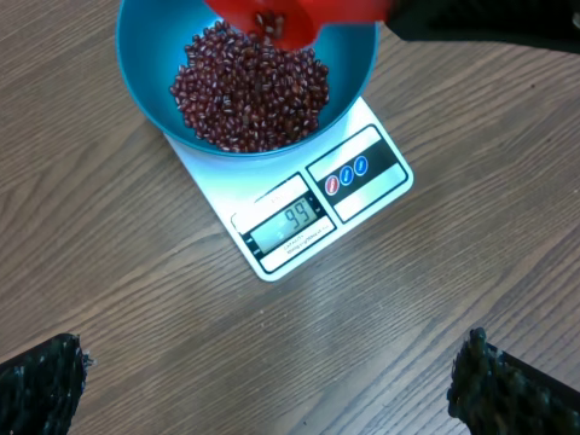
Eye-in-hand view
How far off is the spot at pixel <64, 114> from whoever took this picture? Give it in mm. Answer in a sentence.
The distance between the lens and the spot at pixel <64, 114> is 342 mm.
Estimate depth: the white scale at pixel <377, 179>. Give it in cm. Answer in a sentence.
The camera sees the white scale at pixel <377, 179> at a depth of 32.2 cm.
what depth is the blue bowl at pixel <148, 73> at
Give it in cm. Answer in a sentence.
The z-distance from the camera to the blue bowl at pixel <148, 73> is 27.2 cm.
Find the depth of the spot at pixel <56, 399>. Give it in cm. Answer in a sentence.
The z-distance from the camera to the spot at pixel <56, 399> is 8.3 cm.
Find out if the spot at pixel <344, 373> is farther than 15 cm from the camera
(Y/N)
Y
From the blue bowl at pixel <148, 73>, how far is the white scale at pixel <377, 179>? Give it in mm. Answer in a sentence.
As the crow flies, the blue bowl at pixel <148, 73> to the white scale at pixel <377, 179> is 192 mm.
